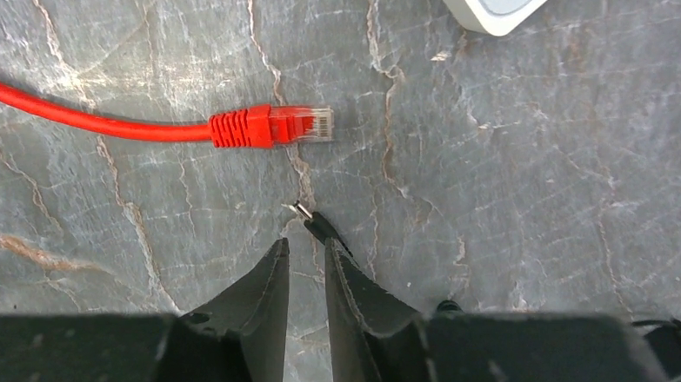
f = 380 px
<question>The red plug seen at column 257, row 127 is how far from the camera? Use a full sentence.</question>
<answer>Looking through the camera, the red plug seen at column 257, row 127 is about 129 millimetres away.</answer>
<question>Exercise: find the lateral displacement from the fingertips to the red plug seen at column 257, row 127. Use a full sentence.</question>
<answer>The side-to-side move that centers the gripper on the red plug seen at column 257, row 127 is 17 millimetres to the left.</answer>
